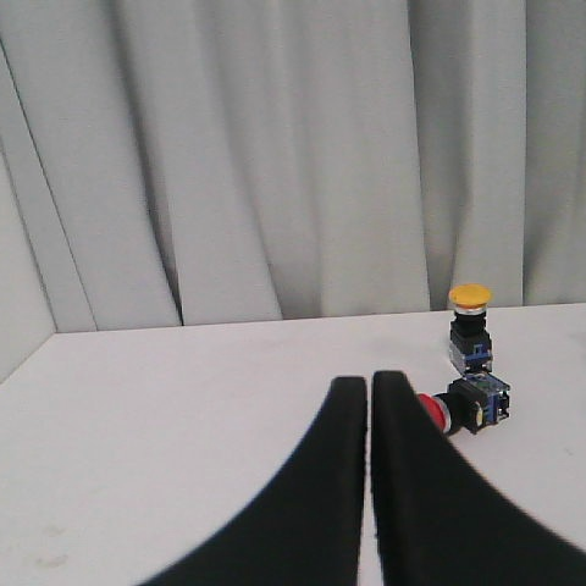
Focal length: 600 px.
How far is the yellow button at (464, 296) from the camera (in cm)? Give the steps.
Real size ≈ 3.6 cm
Opposite edges: (449, 296), (491, 296)
Apparent size = 491 - 449 = 42 px
Distance from the camera = focal length · real size / apparent size = 600 · 3.6 / 42 = 51.4 cm
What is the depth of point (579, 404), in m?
0.496
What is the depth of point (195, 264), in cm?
65.8
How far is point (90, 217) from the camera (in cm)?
64.0
